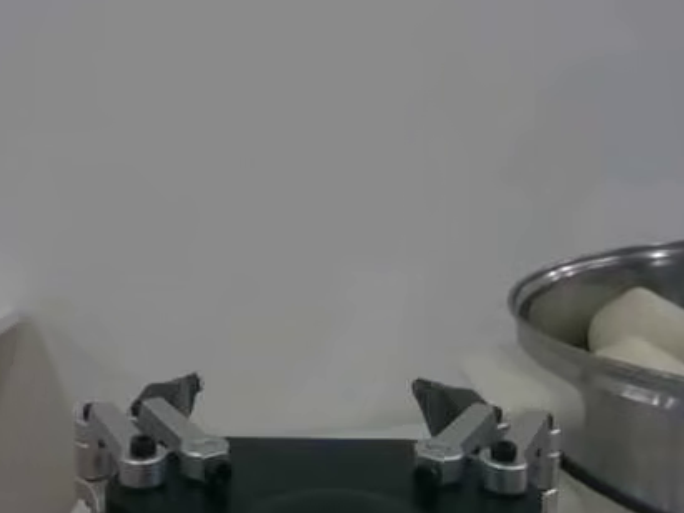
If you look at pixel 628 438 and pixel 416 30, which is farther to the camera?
pixel 416 30

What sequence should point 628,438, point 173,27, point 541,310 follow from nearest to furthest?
point 628,438 → point 541,310 → point 173,27

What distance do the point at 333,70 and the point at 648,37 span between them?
1.096ft

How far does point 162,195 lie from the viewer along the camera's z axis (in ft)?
2.041

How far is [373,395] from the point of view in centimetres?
66.4

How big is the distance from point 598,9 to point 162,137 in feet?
1.621

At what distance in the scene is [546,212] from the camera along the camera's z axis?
636 mm

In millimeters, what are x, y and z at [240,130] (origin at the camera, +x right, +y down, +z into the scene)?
(-117, -143, 615)

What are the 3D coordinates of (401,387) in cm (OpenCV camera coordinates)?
(6.9, 15.5, 66.3)

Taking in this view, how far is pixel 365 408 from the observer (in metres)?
0.666

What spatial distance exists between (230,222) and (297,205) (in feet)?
0.262

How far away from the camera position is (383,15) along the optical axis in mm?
602

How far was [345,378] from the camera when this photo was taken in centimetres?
66.0

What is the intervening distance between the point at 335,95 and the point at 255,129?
97mm

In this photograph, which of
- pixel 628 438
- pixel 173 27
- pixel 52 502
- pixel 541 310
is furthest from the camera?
pixel 52 502

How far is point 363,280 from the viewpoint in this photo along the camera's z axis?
64.3 centimetres

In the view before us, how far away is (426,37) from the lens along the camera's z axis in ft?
1.988

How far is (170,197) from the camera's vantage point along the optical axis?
0.623m

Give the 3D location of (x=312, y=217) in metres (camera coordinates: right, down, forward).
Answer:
(-0.036, -0.045, 0.631)

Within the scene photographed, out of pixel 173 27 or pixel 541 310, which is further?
pixel 173 27

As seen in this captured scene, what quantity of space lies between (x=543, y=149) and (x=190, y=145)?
1.296ft

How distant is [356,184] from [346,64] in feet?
0.434

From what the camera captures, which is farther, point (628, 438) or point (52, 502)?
point (52, 502)
